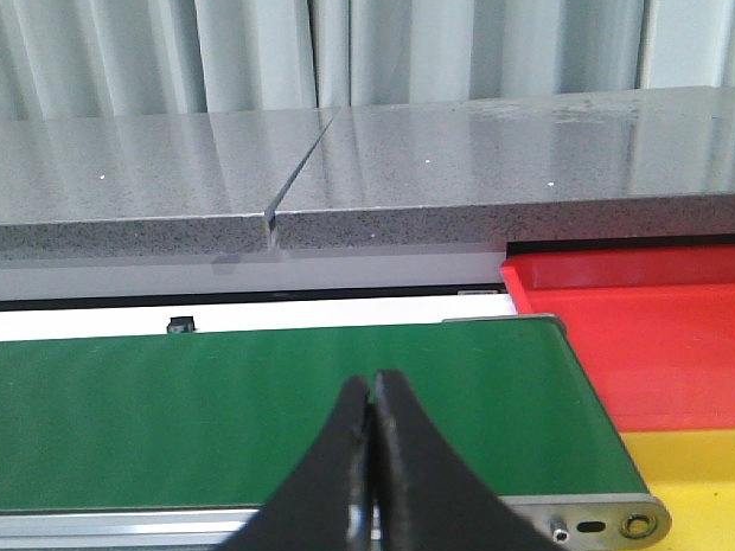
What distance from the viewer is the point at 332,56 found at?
105.9 cm

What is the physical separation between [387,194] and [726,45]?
823 millimetres

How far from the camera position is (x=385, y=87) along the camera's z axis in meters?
1.10

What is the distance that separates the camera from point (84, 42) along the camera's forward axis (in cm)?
112.5

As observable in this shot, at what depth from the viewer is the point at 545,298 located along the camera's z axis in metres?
0.55

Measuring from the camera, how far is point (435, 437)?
0.292 feet

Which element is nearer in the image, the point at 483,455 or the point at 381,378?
the point at 381,378

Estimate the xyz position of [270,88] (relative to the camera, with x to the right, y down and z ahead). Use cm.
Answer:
(-18.2, -35.3, 109.6)

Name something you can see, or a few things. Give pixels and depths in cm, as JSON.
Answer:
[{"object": "yellow tray", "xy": [698, 486], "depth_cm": 33.4}, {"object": "red tray", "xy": [654, 328], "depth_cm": 48.9}]

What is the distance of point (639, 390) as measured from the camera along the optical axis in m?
0.42

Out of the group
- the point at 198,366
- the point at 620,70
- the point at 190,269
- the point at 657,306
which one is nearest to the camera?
the point at 198,366

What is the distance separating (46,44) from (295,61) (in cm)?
48.4

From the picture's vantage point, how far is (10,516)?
0.870 ft

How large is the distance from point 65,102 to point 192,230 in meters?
0.81

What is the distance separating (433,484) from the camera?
0.08 m

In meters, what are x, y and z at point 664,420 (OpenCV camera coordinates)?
(0.193, 0.094, 0.386)

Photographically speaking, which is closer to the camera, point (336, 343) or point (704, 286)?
point (336, 343)

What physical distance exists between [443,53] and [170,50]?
50.3 cm
